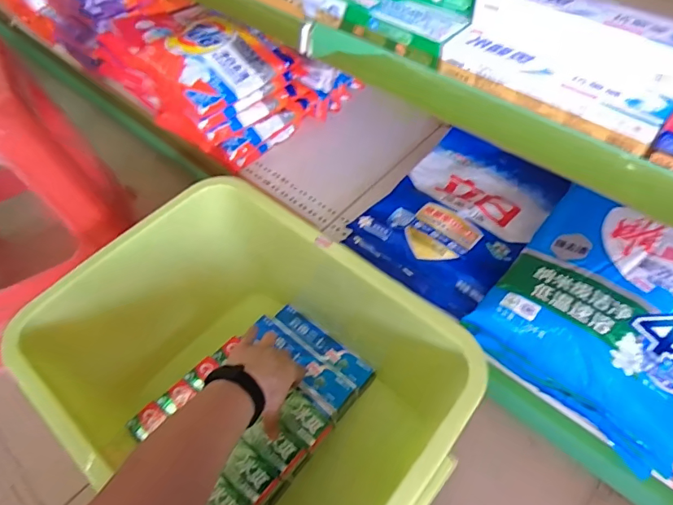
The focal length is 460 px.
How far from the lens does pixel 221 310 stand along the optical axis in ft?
2.778

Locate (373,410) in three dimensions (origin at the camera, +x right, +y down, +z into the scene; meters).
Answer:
(0.060, 0.257, 0.750)

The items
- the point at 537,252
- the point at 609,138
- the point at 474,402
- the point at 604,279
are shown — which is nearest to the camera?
the point at 609,138

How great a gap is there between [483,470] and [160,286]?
55.4cm

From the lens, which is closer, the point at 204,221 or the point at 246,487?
the point at 246,487

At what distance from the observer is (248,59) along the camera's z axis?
84.8 cm

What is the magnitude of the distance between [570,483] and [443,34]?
0.634 metres

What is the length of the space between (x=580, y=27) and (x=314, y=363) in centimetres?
55.2

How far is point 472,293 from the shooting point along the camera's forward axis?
641 mm

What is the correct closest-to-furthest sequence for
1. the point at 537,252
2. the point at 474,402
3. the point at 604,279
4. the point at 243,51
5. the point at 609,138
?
the point at 609,138, the point at 474,402, the point at 604,279, the point at 537,252, the point at 243,51

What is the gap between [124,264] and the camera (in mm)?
660

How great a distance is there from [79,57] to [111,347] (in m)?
0.840

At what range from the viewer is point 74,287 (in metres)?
0.629

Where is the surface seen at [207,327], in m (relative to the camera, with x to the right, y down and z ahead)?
(-0.232, 0.136, 0.845)

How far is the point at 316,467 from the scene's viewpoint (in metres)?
0.731

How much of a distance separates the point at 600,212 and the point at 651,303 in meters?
0.144

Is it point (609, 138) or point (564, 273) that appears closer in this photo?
point (609, 138)

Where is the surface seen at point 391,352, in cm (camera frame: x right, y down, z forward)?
(9.3, 16.6, 76.5)

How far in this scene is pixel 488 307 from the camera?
0.590 m

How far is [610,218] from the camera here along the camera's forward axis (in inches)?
24.10

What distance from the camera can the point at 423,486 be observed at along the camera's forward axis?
44.3 cm

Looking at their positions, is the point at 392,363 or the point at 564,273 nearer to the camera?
the point at 564,273

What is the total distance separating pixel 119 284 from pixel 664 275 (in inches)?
28.57
